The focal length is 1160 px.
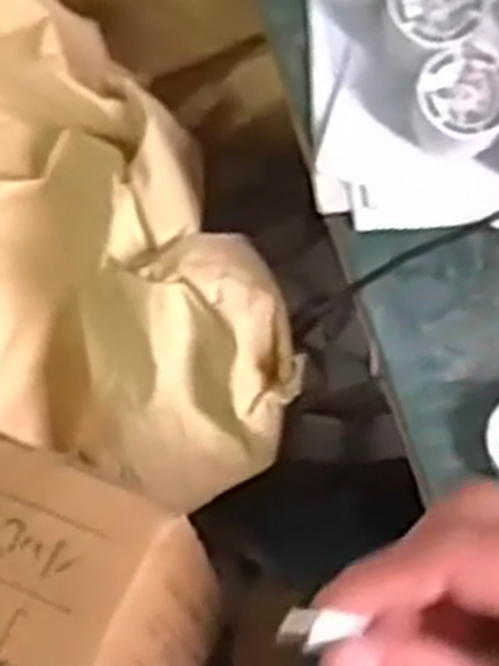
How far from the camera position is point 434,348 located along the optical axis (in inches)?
26.39

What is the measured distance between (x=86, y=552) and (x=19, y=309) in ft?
0.769

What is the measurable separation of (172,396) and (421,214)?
0.725ft

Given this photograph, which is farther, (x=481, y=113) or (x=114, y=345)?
(x=114, y=345)

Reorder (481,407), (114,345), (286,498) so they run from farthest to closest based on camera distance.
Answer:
(286,498)
(114,345)
(481,407)

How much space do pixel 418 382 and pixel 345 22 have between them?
22.0 centimetres

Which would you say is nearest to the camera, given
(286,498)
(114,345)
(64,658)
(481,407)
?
(481,407)

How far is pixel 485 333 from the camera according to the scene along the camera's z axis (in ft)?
2.193

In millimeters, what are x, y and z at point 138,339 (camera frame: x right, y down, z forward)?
(-76, 4, 787)

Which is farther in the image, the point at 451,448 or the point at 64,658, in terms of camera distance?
the point at 64,658

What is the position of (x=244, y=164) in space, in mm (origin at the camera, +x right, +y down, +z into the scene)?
(-5, -155, 1082)

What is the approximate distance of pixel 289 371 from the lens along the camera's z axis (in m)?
0.746

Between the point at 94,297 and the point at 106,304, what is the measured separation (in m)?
0.016

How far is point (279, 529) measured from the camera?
100.3 cm

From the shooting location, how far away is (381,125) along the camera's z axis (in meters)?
0.688

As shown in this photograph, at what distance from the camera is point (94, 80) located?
83.7 cm

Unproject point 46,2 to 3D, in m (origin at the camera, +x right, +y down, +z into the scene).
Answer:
(-0.149, -0.241, 0.858)

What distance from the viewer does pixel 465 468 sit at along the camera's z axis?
2.128 feet

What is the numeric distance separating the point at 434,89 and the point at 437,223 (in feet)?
0.244

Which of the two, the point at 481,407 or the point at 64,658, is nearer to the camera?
the point at 481,407

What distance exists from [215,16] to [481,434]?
430mm

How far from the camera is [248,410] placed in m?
0.749

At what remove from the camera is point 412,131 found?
684 mm
